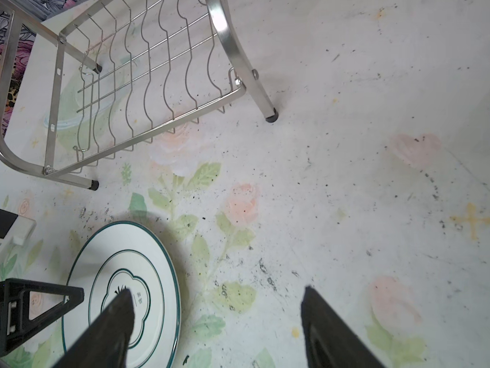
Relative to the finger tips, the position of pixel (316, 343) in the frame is lower.
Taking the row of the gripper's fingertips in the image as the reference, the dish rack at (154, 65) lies above it.
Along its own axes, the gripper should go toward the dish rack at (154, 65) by 10.2 cm left and 3.5 cm up.
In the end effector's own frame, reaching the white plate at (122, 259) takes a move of 13.0 cm left, 18.4 cm down and 19.2 cm forward.
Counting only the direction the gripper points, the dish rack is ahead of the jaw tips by 38.4 cm.
